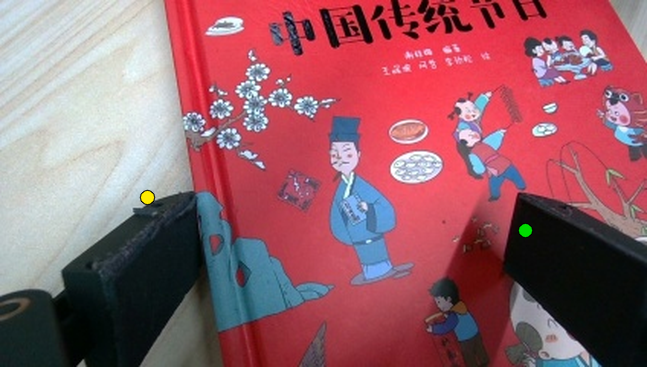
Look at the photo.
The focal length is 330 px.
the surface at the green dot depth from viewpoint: 78 millimetres
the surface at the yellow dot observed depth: 102 millimetres
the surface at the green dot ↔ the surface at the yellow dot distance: 105 millimetres
